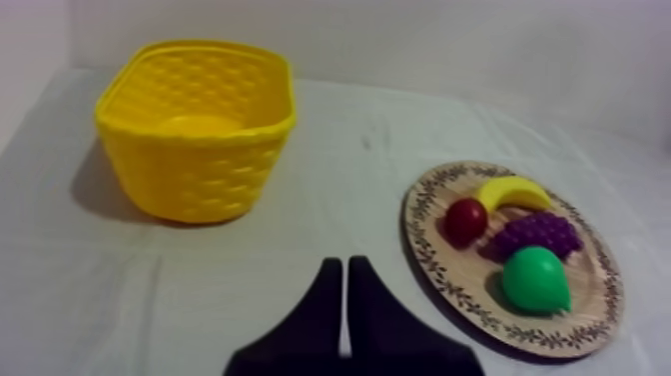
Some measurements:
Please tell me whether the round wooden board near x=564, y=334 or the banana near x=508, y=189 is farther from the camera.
the banana
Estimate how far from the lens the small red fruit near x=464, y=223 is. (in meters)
0.401 meters
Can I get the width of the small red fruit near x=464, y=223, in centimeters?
5.2 centimeters
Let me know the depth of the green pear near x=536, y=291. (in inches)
13.1 inches
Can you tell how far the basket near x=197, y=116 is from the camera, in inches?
19.8 inches
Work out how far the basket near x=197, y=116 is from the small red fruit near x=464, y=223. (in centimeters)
37.3 centimeters
